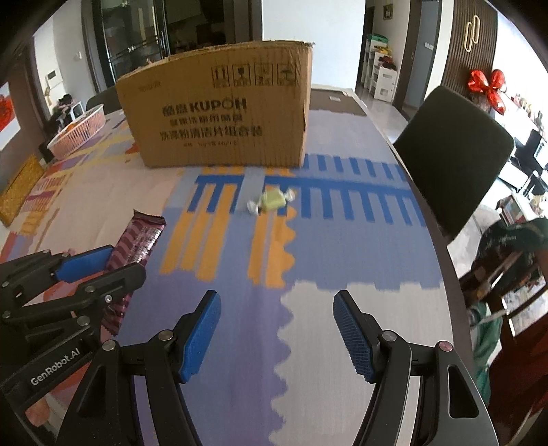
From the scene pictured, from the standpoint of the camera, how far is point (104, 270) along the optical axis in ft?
0.398

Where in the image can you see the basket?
(80, 132)

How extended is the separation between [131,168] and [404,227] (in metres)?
0.398

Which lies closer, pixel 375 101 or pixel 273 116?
pixel 273 116

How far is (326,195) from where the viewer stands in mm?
226

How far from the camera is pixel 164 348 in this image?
6.4 cm

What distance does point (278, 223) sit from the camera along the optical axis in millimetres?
204

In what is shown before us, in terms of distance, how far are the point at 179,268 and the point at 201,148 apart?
0.149 m

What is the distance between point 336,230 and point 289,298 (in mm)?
82

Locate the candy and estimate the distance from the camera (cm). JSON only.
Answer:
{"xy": [270, 201], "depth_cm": 20.8}

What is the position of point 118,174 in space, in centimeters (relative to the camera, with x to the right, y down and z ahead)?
(-26.5, -10.3, 26.9)

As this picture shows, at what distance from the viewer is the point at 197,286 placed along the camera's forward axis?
0.167 m

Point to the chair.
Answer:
(455, 161)

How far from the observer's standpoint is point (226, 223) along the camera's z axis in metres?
0.205

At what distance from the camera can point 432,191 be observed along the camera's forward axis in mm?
517

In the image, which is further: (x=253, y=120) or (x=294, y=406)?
(x=253, y=120)

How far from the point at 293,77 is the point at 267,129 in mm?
66

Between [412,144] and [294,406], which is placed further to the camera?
[412,144]

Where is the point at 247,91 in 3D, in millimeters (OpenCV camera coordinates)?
(-29, -141, 169)

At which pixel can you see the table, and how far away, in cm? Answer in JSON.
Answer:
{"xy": [342, 260], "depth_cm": 18.0}

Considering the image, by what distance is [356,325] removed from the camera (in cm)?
8.1
